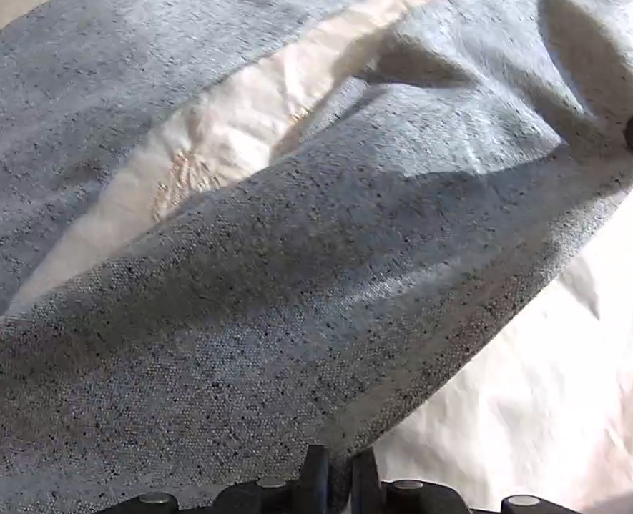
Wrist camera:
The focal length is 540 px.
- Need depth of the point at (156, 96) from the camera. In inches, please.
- 11.0 inches
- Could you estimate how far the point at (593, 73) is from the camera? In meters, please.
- 0.282 meters
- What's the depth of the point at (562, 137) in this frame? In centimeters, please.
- 25.6 centimeters
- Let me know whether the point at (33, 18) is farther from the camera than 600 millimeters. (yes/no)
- No
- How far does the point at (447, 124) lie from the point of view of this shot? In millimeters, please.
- 233 millimeters
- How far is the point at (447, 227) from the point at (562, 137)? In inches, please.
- 3.9 inches
